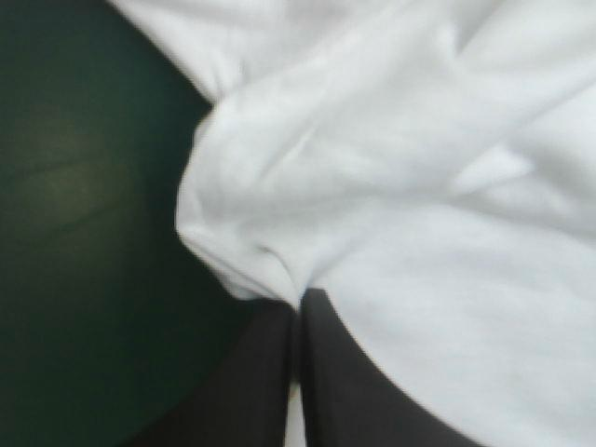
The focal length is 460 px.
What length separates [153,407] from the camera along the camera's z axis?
166 millimetres

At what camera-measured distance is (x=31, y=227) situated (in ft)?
0.477

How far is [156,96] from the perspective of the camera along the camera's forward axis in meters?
0.135

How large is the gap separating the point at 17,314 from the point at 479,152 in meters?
0.156

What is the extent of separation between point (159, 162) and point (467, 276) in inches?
4.10

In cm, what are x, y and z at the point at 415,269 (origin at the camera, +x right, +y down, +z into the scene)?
(3.9, 2.2, 14.7)

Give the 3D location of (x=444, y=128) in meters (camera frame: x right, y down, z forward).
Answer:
(0.043, -0.021, 0.132)

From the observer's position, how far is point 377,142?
131mm

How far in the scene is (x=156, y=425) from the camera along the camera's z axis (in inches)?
2.49

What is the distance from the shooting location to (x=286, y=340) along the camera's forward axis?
93mm

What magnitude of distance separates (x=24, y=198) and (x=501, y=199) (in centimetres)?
14.7

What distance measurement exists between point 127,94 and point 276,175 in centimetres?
4.9

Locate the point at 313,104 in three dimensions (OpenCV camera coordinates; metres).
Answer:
(0.005, -0.027, 0.130)

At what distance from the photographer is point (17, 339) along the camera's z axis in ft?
0.512

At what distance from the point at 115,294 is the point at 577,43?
16.1cm

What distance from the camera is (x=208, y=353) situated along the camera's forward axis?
16.1cm

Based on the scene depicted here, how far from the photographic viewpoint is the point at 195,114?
13.7cm

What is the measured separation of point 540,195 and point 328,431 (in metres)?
0.114
